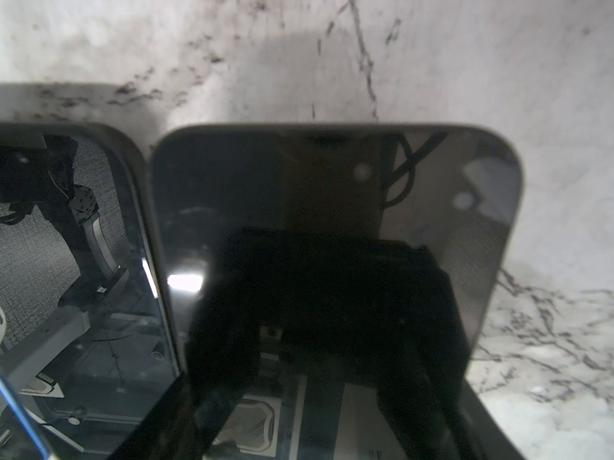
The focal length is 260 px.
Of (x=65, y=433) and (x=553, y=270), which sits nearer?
(x=553, y=270)

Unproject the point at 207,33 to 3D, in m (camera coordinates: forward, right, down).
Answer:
(0.059, -0.024, -0.044)

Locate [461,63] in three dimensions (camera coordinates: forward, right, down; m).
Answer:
(0.062, 0.037, -0.037)

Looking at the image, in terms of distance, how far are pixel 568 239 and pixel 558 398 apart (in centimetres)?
6.9

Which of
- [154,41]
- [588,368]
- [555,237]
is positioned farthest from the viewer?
[588,368]

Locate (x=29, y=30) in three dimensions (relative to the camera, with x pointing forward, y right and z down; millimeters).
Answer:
(58, -68, -46)

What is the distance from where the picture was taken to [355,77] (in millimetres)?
63

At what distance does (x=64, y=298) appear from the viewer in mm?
92

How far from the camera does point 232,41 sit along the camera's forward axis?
0.195 ft

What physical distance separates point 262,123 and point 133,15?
0.037 metres

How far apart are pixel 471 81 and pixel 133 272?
112 mm

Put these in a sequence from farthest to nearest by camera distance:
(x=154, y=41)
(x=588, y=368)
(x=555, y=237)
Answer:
(x=588, y=368), (x=555, y=237), (x=154, y=41)

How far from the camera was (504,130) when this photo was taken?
0.068 m

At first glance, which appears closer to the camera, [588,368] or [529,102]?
[529,102]

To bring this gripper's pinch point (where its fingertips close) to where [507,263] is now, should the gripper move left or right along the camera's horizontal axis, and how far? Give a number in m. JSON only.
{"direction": "right", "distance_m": 0.068}

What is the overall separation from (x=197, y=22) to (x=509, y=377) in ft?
0.491

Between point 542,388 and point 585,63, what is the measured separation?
0.350 feet

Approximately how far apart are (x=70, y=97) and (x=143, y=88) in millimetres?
20

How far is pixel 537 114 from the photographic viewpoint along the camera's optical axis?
0.066 meters

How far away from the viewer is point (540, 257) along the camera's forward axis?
83 millimetres

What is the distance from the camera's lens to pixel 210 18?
0.058m

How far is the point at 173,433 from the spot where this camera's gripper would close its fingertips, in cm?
4.3

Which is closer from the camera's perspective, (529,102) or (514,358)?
(529,102)

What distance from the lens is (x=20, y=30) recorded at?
0.191 ft

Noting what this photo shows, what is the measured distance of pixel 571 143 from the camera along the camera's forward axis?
6.9cm

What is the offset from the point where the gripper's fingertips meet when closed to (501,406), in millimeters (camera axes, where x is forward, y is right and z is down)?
(14, 84, 20)

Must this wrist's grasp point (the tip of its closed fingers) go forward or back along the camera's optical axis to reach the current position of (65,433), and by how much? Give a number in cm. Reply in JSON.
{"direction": "forward", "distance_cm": 2.2}
